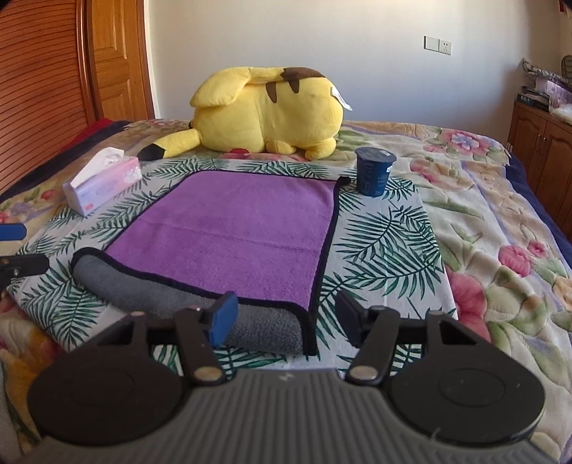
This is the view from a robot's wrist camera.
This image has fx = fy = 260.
Need depth of the palm-leaf printed cloth @ (386, 235) from the camera. Answer: Around 12.7 inches.
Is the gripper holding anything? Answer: No, the gripper doesn't appear to be holding anything.
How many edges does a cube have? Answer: A cube has 12 edges.
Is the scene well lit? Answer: Yes, the scene is brightly and evenly lit.
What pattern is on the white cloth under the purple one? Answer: Dark green palm leaves
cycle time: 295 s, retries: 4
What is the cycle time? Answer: The cycle time is 295 s.
